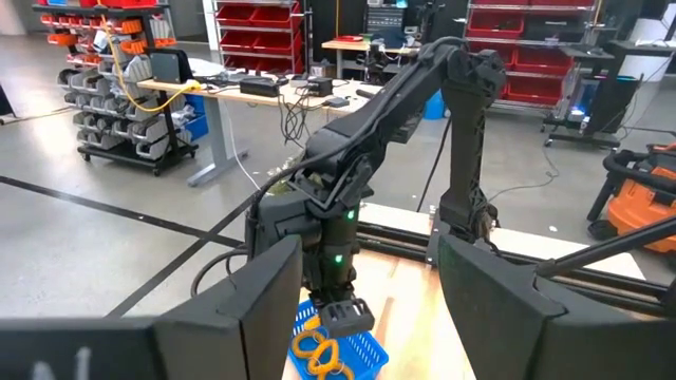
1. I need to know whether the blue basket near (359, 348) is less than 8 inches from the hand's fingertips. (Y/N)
N
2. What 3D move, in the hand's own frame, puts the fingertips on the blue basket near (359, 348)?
right 0.7 inches, down 13.1 inches, forward 11.7 inches
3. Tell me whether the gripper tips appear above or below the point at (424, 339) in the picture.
above
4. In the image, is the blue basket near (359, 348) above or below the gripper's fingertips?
below
